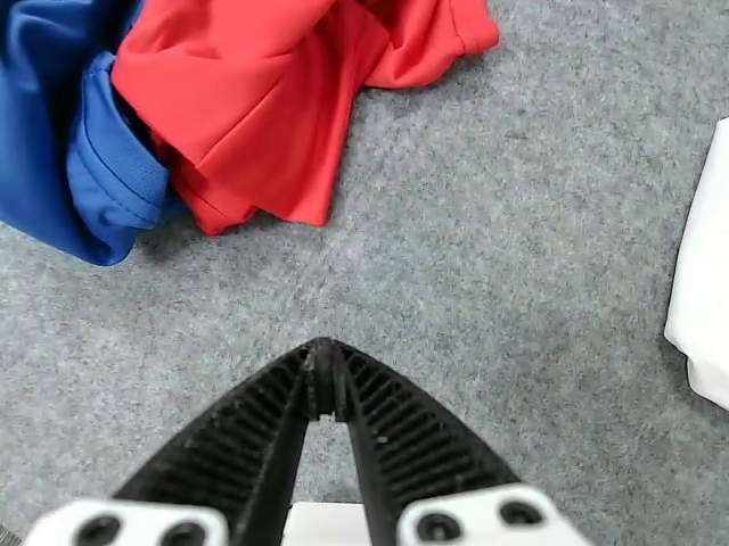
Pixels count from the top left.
Prompt: Which has more distance from the camera: the blue shirt at <58, 125> or the white shirt at <706, 284>? Answer in a sentence.
Response: The white shirt is the more distant one.

Prompt: How much distance separates the camera from the red shirt at <273, 91>? Answer in a sentence.
Response: The red shirt at <273, 91> sits about 215 mm away.

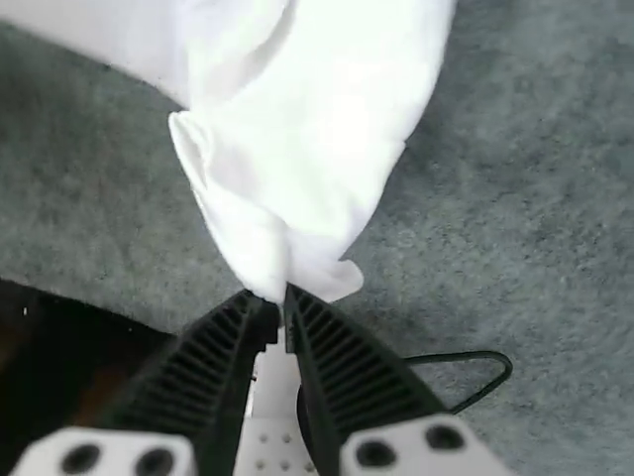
Prompt: Which has more distance from the camera: the spot at pixel <366, 447> or the spot at pixel <535, 134>? Answer in a sentence.
Response: The spot at pixel <535, 134> is the more distant one.

Prompt: How much distance separates the camera from the white shirt at <308, 130>? Answer in a sentence.
Response: The white shirt at <308, 130> sits about 150 mm away.

